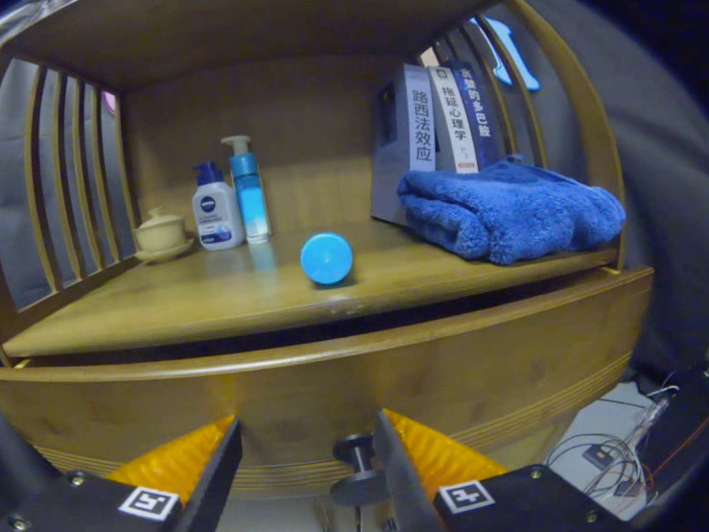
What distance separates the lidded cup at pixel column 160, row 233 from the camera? 35.5cm
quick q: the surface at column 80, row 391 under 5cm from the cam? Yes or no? no
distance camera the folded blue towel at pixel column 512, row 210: 18.7cm
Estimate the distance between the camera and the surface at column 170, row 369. 11.8cm
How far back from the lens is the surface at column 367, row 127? 49.0cm
